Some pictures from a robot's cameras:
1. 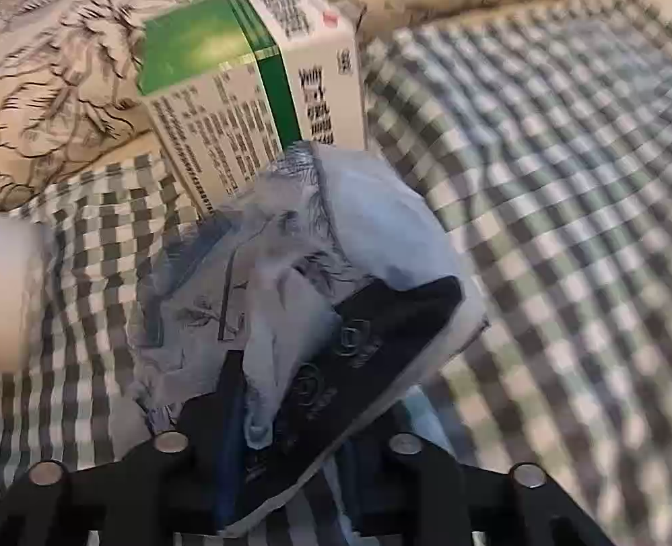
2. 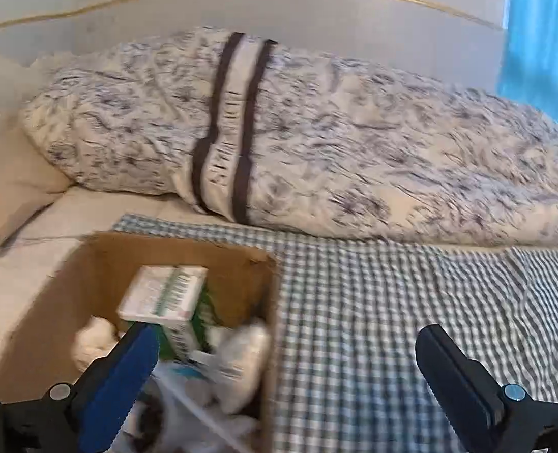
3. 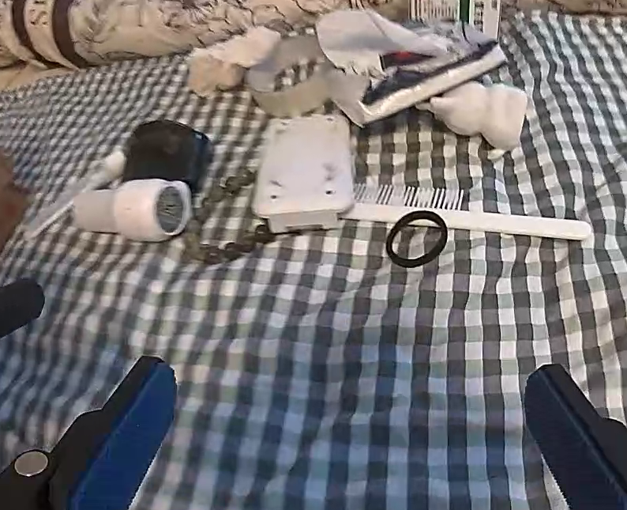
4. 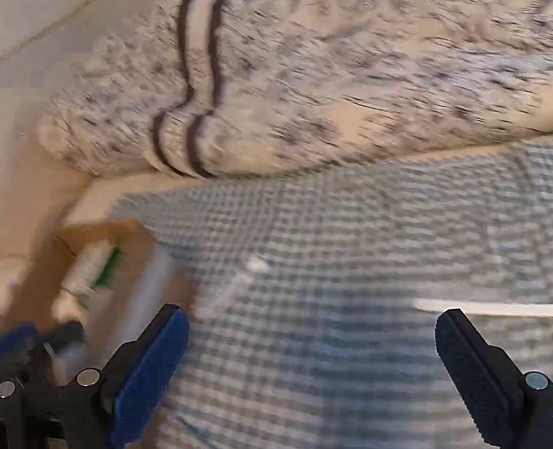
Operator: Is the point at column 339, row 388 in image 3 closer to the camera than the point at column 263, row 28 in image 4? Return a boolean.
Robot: True
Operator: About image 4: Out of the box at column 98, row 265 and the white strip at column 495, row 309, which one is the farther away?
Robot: The box
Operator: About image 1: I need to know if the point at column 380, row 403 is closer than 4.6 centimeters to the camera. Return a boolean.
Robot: False
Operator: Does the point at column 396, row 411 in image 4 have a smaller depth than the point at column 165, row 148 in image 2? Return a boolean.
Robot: True
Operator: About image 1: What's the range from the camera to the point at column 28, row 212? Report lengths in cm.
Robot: 21.4 centimeters
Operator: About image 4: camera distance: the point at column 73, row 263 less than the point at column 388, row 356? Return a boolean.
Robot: False
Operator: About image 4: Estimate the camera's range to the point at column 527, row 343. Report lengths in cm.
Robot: 23.8 centimeters
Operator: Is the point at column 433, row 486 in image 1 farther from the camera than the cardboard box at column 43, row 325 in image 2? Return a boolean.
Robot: False
